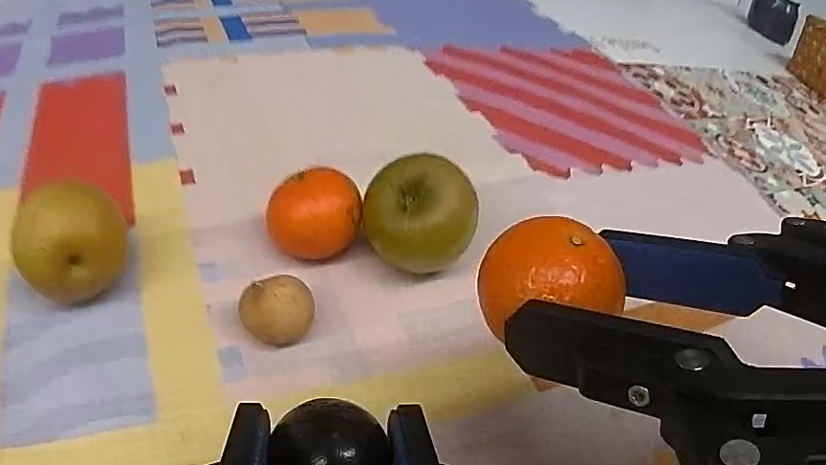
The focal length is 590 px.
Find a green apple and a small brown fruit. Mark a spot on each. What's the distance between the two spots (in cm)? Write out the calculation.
Green apple: pixel (419, 213), depth ≈ 22.9 cm
Small brown fruit: pixel (275, 309), depth ≈ 21.1 cm
Gap across the image ≈ 6.6 cm
Depth gap = 22.9 - 21.1 = 1.8 cm
Distance = √(gap across the image² + depth gap²) = √(6.6² + 1.8²) = 6.8 cm
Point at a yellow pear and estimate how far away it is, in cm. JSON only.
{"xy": [68, 242], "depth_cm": 20.3}
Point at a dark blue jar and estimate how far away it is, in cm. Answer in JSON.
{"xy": [775, 10], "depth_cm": 69.1}
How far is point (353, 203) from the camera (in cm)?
24.2
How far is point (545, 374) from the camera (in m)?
0.14
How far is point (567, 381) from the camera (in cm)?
13.2
